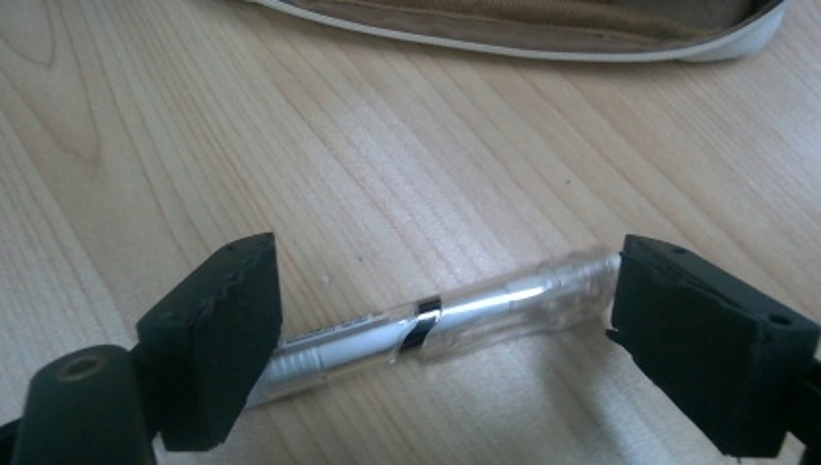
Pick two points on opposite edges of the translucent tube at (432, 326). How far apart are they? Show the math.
Real size ≈ 1.4 cm
Edges: (424, 300), (441, 356)
Apparent size = sqrt((441 - 424)^2 + (356 - 300)^2) = 59 px
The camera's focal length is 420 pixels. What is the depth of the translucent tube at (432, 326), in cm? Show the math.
Depth = focal length * real size / apparent size = 420 * 1.4 / 59 = 10.0 cm
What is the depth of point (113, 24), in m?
0.133
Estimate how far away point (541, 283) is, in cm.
10.5
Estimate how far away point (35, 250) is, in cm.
10.6
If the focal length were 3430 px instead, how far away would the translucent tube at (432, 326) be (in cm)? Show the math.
Depth = focal length * real size / apparent size = 3430 * 1.4 / 59 = 81.4 cm
